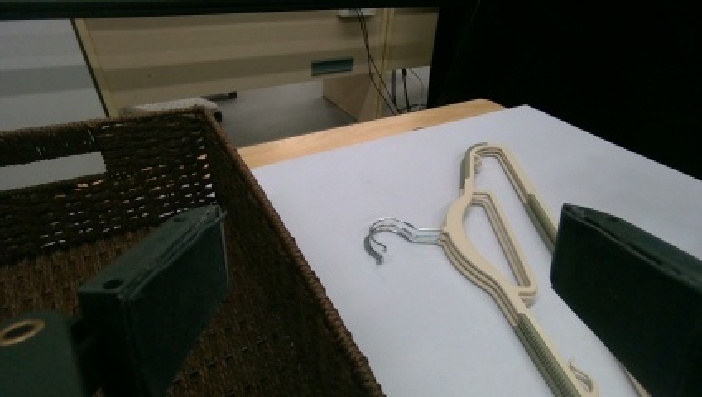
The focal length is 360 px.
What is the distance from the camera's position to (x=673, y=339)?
6.4cm

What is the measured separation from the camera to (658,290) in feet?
0.21

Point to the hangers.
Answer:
[497,257]

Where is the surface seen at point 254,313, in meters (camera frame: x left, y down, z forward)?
(0.078, 0.092, 0.287)

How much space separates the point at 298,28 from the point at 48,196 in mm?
1328

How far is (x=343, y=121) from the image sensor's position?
200.0cm

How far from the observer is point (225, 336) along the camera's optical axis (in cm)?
27.0

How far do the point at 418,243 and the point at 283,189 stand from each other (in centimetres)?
17.6

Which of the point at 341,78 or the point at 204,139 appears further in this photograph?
the point at 341,78

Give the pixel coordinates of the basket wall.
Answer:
(272,273)

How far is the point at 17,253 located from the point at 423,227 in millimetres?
384

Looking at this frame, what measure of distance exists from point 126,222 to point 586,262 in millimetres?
386

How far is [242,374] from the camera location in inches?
9.76

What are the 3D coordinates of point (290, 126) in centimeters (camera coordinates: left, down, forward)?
(32.3, -38.3, 190.7)

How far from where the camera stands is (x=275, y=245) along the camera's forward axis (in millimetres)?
215

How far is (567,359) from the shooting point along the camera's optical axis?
280mm

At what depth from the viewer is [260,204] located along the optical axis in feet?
0.74

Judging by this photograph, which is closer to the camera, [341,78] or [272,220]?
[272,220]

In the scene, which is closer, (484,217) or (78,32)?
(484,217)
